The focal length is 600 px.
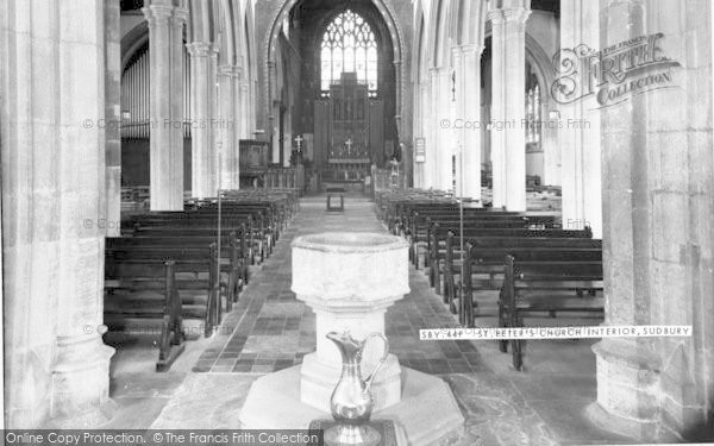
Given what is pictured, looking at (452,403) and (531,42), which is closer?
(452,403)

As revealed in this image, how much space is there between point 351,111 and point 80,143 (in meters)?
27.6

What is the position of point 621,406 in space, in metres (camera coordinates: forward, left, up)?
(3.58, -1.58, -1.10)

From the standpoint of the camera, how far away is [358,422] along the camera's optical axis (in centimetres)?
282

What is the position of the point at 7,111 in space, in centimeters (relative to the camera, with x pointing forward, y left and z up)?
(336, 196, 63)

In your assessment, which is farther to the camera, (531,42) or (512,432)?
(531,42)

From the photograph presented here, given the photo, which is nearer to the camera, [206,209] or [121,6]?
[206,209]

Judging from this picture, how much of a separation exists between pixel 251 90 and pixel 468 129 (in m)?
11.3

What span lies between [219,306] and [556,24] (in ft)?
78.0

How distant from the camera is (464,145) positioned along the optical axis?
16.0 metres

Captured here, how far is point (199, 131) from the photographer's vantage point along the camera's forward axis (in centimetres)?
1544

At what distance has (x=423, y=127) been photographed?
24.0 meters

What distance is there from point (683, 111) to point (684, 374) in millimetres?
1493

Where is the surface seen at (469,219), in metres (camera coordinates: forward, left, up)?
(8.64, -1.62, 0.05)

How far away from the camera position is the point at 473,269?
634cm

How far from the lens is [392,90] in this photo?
105ft

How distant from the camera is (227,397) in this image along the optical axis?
4.03 m

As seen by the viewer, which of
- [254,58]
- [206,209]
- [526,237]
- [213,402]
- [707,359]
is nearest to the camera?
[707,359]

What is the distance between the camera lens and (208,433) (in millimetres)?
3479

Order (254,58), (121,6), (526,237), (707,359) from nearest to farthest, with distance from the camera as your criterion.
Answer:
1. (707,359)
2. (526,237)
3. (121,6)
4. (254,58)

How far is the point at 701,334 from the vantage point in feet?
10.8

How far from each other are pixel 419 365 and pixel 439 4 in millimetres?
18511

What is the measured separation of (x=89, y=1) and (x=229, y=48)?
1760 centimetres
